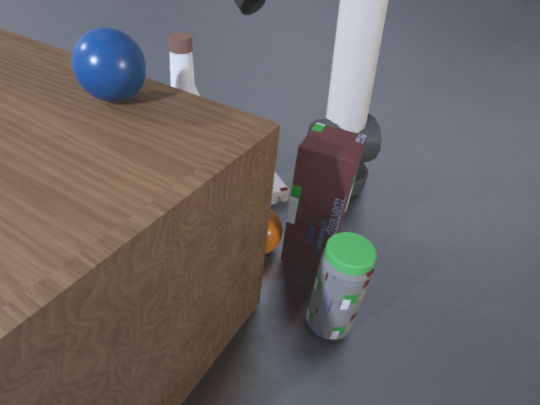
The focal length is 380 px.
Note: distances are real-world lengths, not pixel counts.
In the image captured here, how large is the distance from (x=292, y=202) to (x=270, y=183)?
0.443ft

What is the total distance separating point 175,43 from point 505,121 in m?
0.966

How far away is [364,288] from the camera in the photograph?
1.424 feet

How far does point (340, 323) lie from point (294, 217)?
152 mm

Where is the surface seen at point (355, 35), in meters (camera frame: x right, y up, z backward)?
(0.131, 0.257, -0.590)

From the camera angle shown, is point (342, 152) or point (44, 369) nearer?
point (44, 369)

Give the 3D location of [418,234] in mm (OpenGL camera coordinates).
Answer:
(256, -56, -671)

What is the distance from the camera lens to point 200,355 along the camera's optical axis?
40.7 cm

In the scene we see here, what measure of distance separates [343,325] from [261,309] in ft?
0.375

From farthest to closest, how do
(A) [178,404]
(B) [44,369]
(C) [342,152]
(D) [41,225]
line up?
1. (C) [342,152]
2. (A) [178,404]
3. (D) [41,225]
4. (B) [44,369]

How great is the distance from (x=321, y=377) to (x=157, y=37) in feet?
4.450

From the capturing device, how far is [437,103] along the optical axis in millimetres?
1121

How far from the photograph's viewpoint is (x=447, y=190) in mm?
784

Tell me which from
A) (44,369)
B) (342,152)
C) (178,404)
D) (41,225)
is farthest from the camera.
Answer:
(342,152)

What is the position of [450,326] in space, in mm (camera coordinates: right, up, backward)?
(244, -168, -532)

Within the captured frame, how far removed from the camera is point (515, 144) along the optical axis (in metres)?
0.960

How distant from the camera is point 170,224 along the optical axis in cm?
25.8

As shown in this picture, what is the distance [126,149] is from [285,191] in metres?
0.416

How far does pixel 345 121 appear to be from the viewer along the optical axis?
663mm

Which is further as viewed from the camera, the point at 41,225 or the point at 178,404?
the point at 178,404

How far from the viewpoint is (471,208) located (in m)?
0.742

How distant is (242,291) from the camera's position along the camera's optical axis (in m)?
0.447
